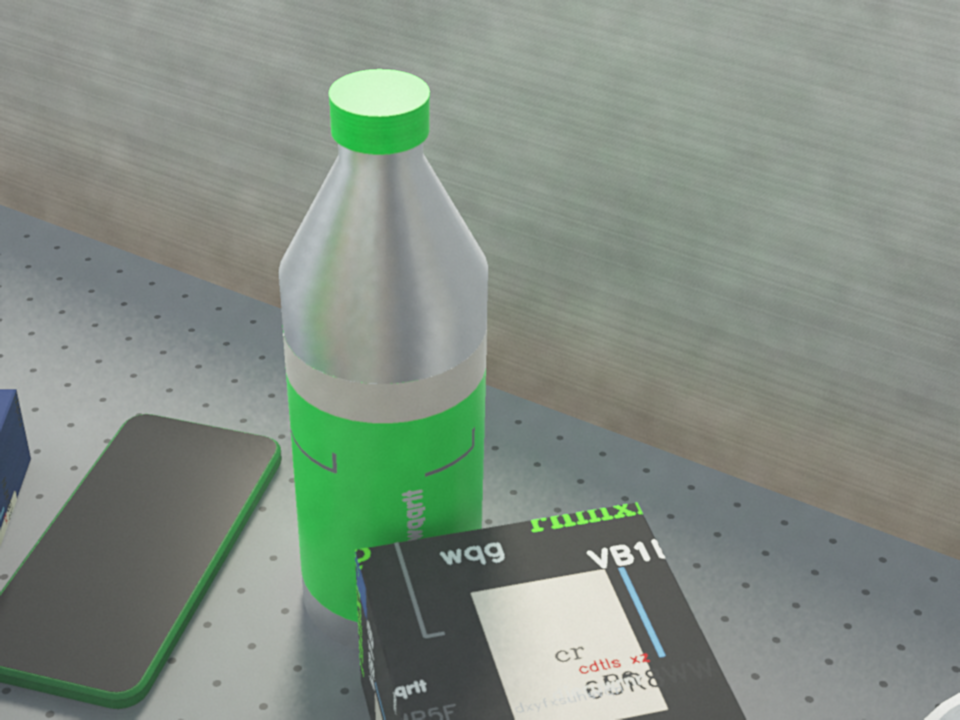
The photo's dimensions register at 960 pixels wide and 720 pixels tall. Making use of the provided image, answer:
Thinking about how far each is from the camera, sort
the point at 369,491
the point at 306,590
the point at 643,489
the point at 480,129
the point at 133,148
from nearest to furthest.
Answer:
the point at 369,491 < the point at 306,590 < the point at 643,489 < the point at 480,129 < the point at 133,148

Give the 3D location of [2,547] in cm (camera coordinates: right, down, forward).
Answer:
(-18.7, 7.4, 59.5)

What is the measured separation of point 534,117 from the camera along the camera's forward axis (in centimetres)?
67.8

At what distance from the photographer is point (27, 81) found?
84.3 centimetres

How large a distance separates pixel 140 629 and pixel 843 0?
351 mm

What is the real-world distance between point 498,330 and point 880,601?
252mm

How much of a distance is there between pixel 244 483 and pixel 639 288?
0.205m

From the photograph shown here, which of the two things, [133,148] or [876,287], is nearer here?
[876,287]

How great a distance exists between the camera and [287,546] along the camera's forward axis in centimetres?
59.9

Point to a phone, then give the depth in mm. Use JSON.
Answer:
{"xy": [130, 559], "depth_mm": 580}

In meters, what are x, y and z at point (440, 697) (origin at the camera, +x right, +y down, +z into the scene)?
(-0.012, 0.101, 0.453)

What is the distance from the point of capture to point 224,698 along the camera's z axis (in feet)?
1.761

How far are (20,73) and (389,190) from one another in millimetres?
459

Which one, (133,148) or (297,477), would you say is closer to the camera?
(297,477)

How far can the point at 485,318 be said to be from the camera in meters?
0.498

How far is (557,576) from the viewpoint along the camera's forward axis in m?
0.494

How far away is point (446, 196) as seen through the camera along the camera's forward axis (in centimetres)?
47.8

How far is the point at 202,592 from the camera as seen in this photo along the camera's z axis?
57.1 cm
